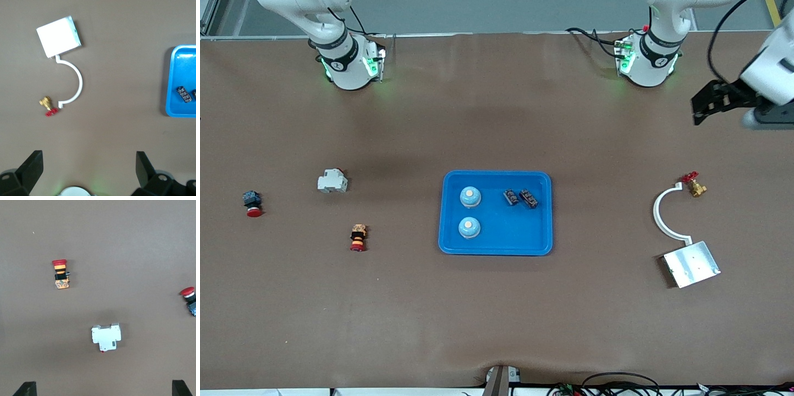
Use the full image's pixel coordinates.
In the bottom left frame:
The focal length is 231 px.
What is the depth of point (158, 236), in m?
0.624
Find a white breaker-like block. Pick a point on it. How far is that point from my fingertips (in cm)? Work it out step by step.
Where the fingertips would meet: at (104, 385), depth ≈ 16.4 cm
White breaker-like block: at (107, 337), depth ≈ 62.6 cm
Ahead = object depth − fingertip depth = 62.6 − 16.4 = 46.2 cm
Right of the fingertips ≈ -2.1 cm
Down from the fingertips ≈ 3.9 cm
Straight-line distance = √(ahead² + right² + down²) = √(46.2² + (-2.1)² + 3.9²) = 46.4 cm
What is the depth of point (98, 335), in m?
0.623
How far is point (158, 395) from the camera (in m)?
0.678
